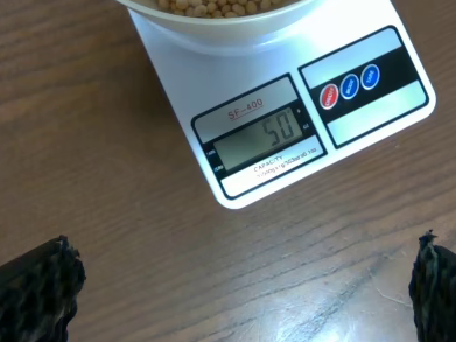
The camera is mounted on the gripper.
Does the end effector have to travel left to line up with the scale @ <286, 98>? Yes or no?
no
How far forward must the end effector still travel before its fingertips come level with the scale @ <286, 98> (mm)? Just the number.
147
